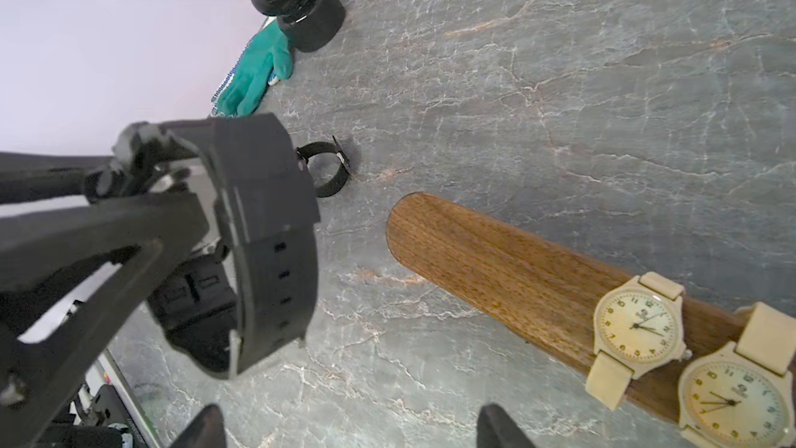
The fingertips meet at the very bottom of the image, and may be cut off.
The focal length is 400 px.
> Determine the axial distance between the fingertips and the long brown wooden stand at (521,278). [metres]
0.113 metres
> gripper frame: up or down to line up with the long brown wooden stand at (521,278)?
Down
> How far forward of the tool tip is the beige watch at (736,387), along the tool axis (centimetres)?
4.4 centimetres
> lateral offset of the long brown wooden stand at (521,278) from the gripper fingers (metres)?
Right by 0.091 metres
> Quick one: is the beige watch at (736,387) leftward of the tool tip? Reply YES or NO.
NO
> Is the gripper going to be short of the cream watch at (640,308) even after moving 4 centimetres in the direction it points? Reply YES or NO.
YES
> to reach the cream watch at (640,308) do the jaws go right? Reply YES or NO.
YES
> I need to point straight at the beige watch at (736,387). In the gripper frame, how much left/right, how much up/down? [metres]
Right by 0.145 metres / down by 0.038 metres
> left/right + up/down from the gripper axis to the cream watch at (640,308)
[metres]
Right by 0.126 metres / down by 0.028 metres
